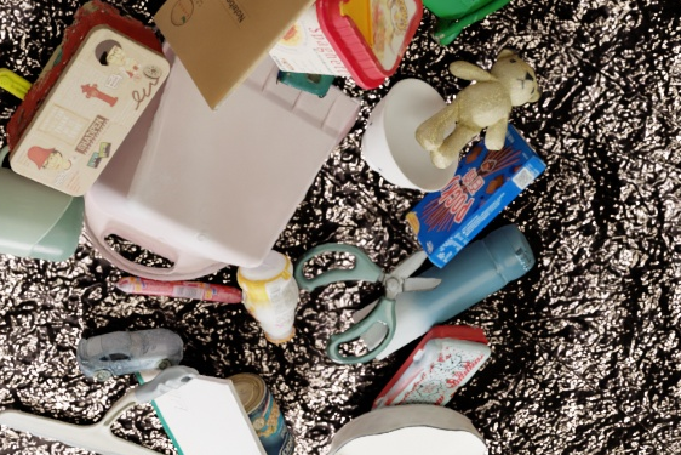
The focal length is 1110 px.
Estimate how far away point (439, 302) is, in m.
1.26
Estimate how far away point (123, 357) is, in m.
1.24
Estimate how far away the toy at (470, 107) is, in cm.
114.0
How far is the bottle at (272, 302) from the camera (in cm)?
125.4
